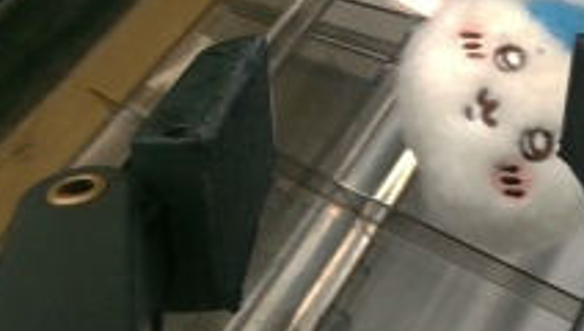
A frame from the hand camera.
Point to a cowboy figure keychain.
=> Not visible.
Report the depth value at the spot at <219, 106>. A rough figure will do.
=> 86 millimeters.
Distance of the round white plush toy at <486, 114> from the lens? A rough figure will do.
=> 127 millimeters.
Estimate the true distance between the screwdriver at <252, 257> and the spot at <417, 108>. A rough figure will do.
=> Screwdriver not found.
